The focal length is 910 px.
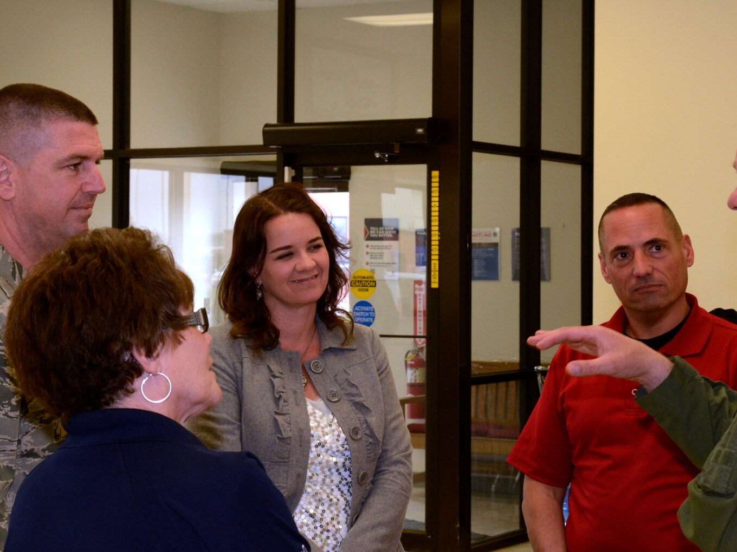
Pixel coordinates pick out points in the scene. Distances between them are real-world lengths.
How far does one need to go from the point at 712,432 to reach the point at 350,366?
1.00 m

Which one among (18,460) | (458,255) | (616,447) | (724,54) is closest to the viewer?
(18,460)

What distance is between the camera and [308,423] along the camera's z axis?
230cm

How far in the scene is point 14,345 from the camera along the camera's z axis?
1.42m

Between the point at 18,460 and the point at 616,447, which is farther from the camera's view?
the point at 616,447

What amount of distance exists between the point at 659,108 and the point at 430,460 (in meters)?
2.89

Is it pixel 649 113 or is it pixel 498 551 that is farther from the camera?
pixel 498 551

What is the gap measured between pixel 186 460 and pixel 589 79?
630cm

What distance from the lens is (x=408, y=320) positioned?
19.6 ft

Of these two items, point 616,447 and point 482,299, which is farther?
point 482,299

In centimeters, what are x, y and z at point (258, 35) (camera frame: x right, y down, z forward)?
(-77, -168, 632)

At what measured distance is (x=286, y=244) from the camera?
253 centimetres

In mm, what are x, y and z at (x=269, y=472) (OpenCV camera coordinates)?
(-245, 485, 2231)

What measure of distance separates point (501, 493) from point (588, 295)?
1.71 meters

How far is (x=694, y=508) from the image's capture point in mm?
1544

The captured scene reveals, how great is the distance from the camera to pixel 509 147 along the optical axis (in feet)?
20.5

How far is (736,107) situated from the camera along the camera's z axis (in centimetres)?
370

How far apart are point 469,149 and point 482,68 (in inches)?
24.7

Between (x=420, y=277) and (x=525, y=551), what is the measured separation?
2004 millimetres

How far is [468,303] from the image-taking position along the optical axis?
5.92 metres

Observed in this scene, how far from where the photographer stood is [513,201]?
6328 millimetres

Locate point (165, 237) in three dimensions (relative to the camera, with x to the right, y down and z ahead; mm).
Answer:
(-1470, -281, 6559)

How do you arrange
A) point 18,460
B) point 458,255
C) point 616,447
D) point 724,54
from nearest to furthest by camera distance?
point 18,460 → point 616,447 → point 724,54 → point 458,255
